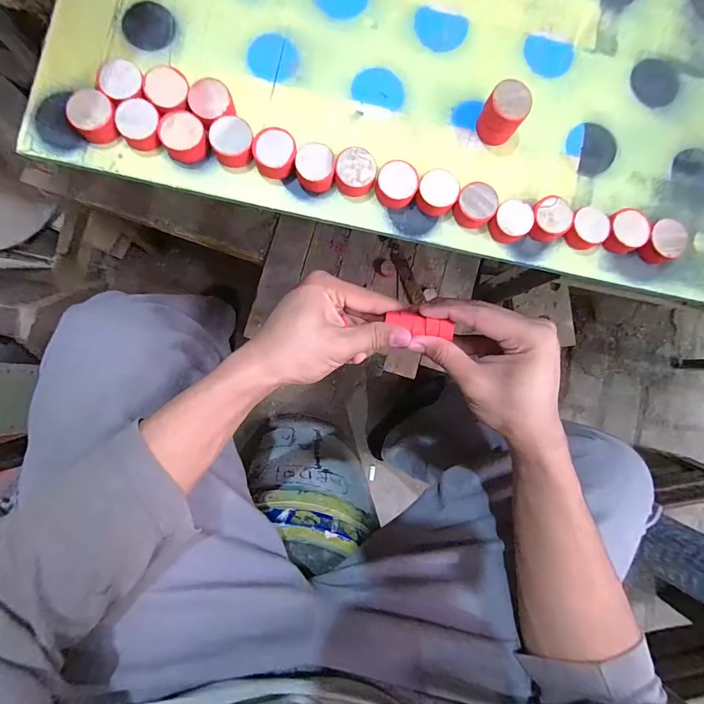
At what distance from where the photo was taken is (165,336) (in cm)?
31.9

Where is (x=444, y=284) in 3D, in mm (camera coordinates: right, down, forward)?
(141, -103, 556)

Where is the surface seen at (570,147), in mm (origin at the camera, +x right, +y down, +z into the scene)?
(130, -121, 216)

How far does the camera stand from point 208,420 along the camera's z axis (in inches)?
9.94

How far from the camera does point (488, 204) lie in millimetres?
198

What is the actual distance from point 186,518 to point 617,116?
39.4 cm

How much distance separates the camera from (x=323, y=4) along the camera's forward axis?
0.21m

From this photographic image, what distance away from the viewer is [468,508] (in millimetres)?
391

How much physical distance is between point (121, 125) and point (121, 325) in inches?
6.53

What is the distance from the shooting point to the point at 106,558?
22.8 cm

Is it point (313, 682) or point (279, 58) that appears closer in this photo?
point (279, 58)

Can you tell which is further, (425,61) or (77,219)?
(77,219)

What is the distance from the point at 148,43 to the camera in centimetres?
19.8

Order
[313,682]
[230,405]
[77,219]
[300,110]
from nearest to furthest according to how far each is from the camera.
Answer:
[300,110] → [230,405] → [313,682] → [77,219]

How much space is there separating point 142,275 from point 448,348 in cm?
76.6

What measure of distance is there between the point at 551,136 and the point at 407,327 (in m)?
0.15

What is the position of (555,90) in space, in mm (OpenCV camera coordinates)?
(121, -156, 217)

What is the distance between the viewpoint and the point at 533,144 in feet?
0.70

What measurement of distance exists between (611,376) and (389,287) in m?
0.69

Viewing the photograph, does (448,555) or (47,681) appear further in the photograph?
(448,555)

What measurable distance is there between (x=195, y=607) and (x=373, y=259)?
452 mm

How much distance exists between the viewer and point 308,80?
0.21 metres

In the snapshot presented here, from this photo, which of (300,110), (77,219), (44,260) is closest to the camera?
(300,110)
